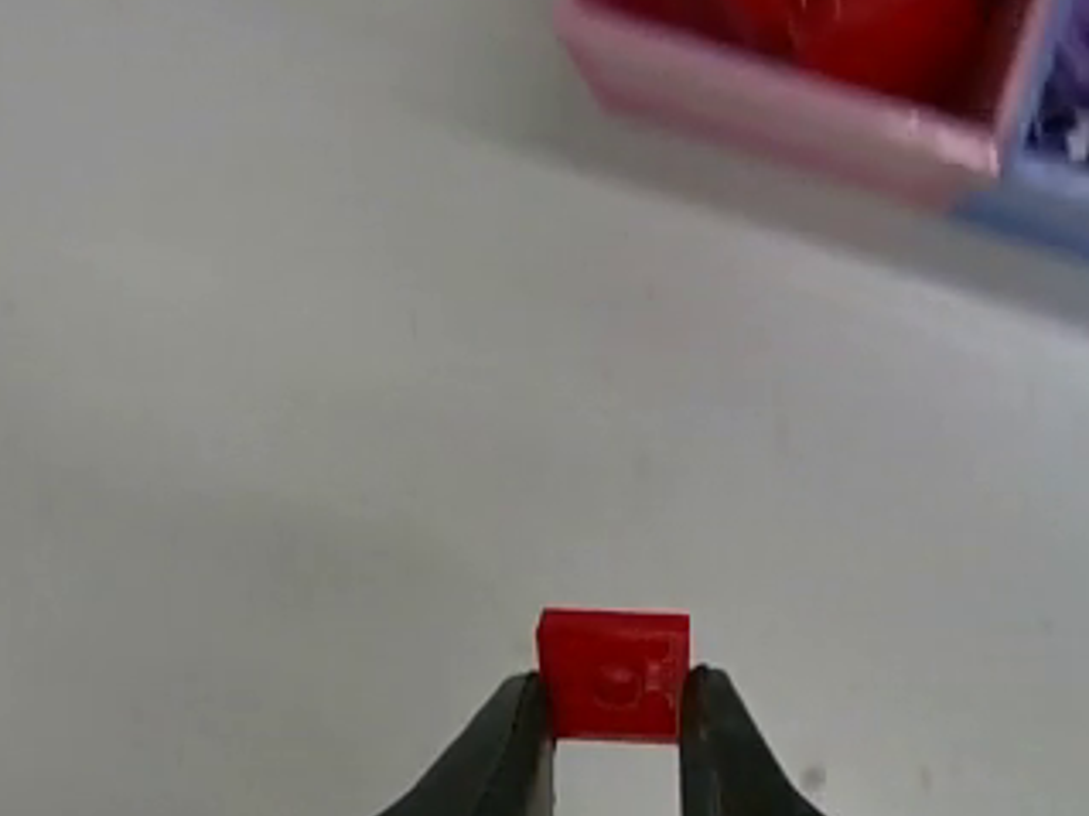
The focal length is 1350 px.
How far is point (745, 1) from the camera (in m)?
0.220
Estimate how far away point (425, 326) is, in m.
0.292
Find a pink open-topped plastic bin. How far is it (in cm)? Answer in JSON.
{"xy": [892, 145], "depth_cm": 22.0}
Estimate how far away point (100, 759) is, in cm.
30.8
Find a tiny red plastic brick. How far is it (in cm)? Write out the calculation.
Location: (612, 664)
Endpoints: (539, 673), (682, 678)
Apparent size = sqrt((682 - 539)^2 + (678 - 673)^2) = 143 px
Real size ≈ 1.5 cm
Distance = focal length * real size / apparent size = 1350 * 1.5 / 143 = 14.2 cm
